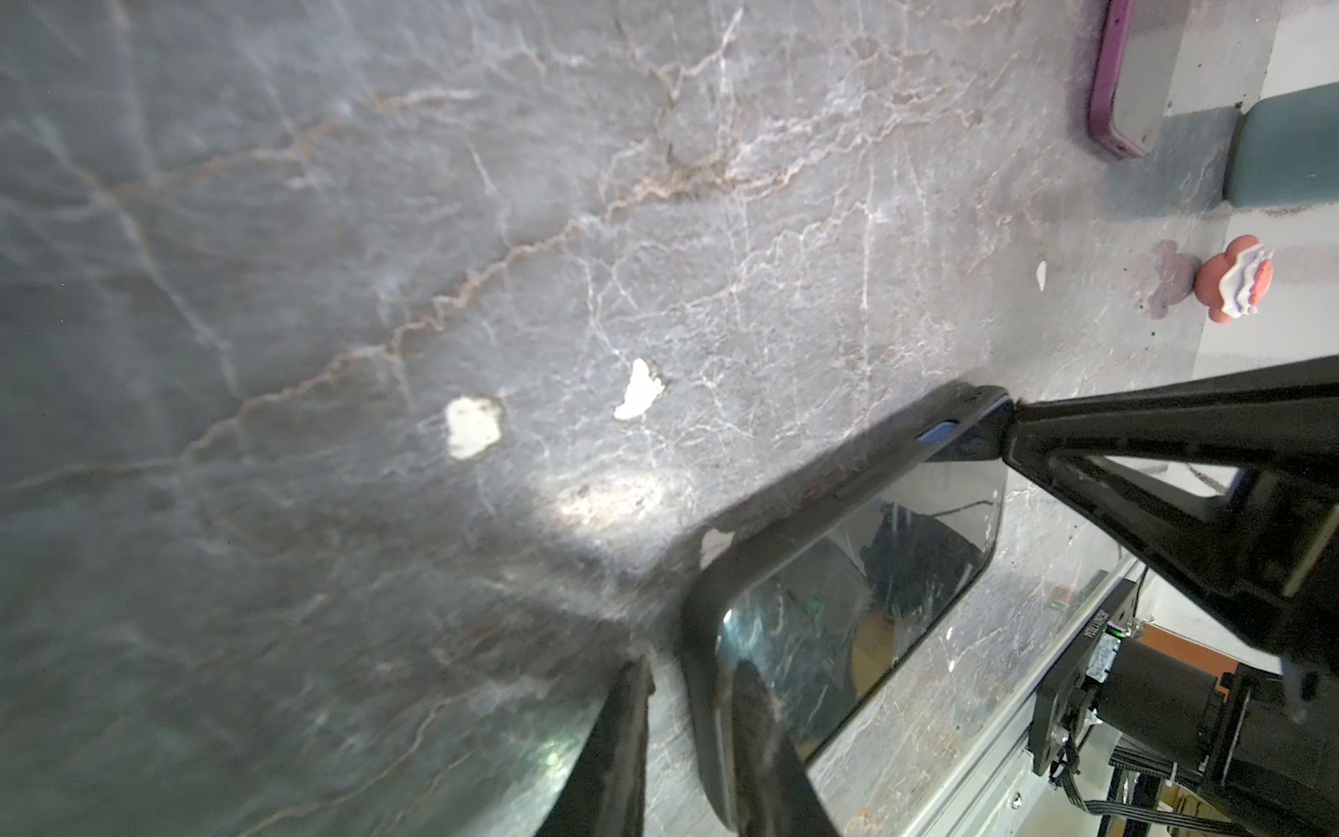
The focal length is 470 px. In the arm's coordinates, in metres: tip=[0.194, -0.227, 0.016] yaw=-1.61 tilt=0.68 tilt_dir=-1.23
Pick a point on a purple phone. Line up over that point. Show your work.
Purple phone: at (1141, 36)
Going straight down, the gripper lands at: (652, 652)
Error right in the image ≈ 0.226 m
Error up in the image ≈ 0.166 m
Image right, in the arm's axes = (cos(yaw), sin(yaw)) = (cos(-1.61), sin(-1.61)) = (-0.039, -0.999)
Image up, in the arm's axes = (-sin(yaw), cos(yaw)) = (0.999, -0.039)
Move = error right * image right + error up * image up = 0.226 * (-0.039, -0.999) + 0.166 * (0.999, -0.039) = (0.157, -0.232) m
Goal = tip + move = (0.194, -0.227) + (0.157, -0.232) = (0.351, -0.459) m
Distance to move = sqrt(0.157^2 + (-0.232)^2) = 0.280 m
Lined up before moving (within 0.02 m)? 0.280 >= 0.02, so no
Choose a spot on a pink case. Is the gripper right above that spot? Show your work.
Pink case: at (1104, 132)
Going straight down, the gripper lands at: (652, 652)
Error right in the image ≈ 0.213 m
Error up in the image ≈ 0.132 m
Image right, in the arm's axes = (cos(yaw), sin(yaw)) = (cos(-1.61), sin(-1.61)) = (-0.039, -0.999)
Image up, in the arm's axes = (-sin(yaw), cos(yaw)) = (0.999, -0.039)
Move = error right * image right + error up * image up = 0.213 * (-0.039, -0.999) + 0.132 * (0.999, -0.039) = (0.124, -0.218) m
Goal = tip + move = (0.194, -0.227) + (0.124, -0.218) = (0.318, -0.445) m
Distance to move = sqrt(0.124^2 + (-0.218)^2) = 0.251 m
Lined up (within 0.02 m)? 0.251 >= 0.02, so no
